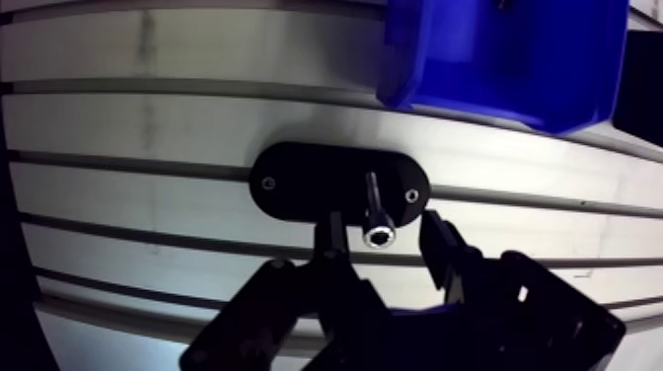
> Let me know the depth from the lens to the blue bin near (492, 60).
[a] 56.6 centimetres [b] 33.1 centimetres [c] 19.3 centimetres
[c]
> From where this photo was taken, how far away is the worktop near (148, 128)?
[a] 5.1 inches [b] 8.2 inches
[b]
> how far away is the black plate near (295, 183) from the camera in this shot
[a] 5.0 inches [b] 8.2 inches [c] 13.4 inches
[b]
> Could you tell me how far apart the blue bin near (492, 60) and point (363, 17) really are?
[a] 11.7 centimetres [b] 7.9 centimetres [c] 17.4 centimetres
[b]
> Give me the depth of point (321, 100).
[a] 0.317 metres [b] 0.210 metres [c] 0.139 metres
[b]
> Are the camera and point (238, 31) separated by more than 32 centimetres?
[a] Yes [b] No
[b]
